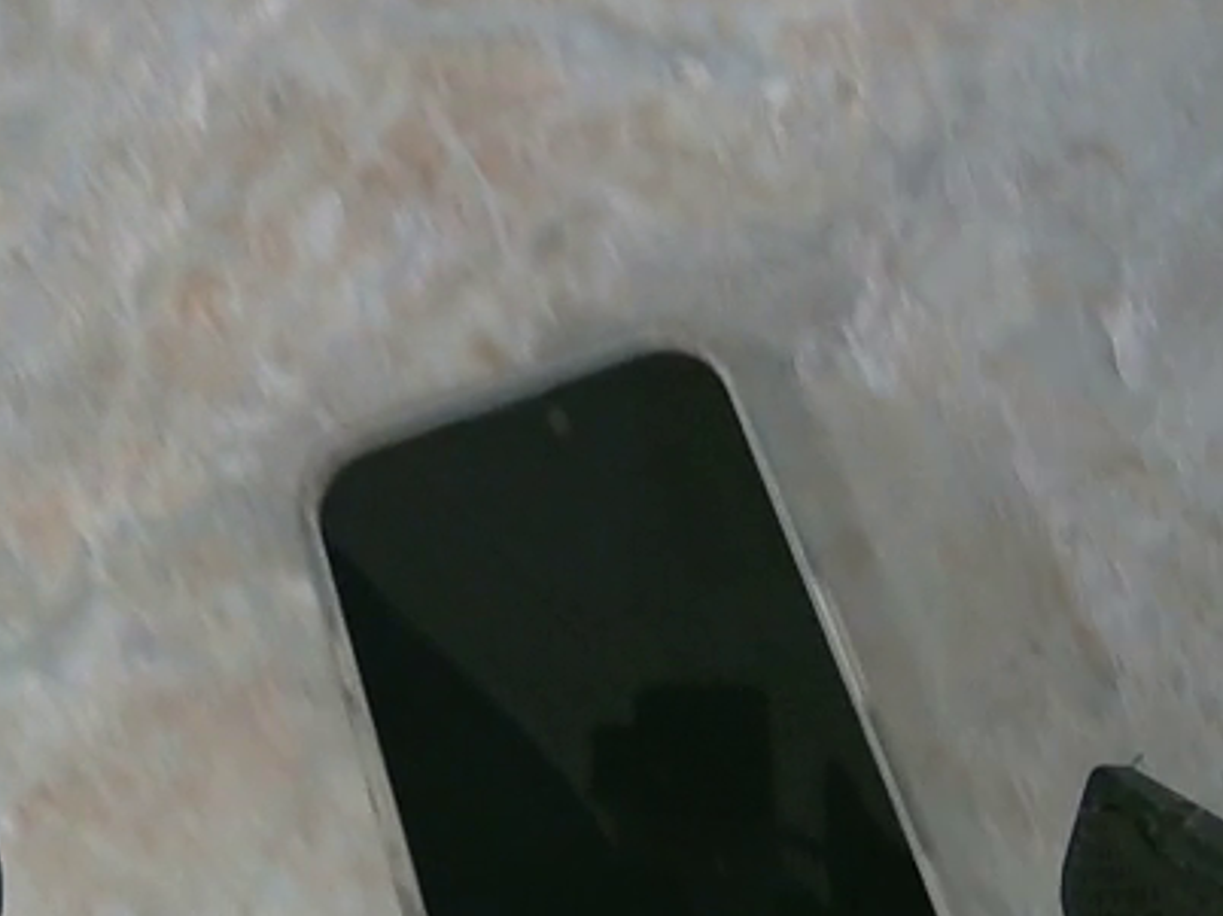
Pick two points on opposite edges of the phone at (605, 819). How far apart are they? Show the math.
Actual size ≈ 6.9 cm
Edge pixels: (418, 891), (859, 723)
Size in the image = sqrt((859 - 418)^2 + (891 - 723)^2) = 472 px
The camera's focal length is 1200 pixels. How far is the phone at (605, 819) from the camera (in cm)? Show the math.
Distance = focal length * actual size / size in the image = 1200 * 6.9 / 472 = 17.5 cm
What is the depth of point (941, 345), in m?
0.200
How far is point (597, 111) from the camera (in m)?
0.223
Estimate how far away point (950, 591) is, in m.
0.188
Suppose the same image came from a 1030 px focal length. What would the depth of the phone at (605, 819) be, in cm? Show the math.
Distance = focal length * actual size / size in the image = 1030 * 6.9 / 472 = 15.1 cm
